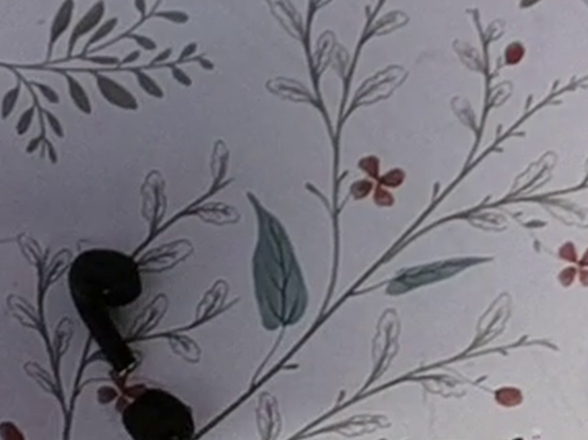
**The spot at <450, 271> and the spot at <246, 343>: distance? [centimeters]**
5.7cm.

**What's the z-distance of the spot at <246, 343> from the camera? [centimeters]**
18.0cm.

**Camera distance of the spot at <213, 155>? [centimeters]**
18.6cm.

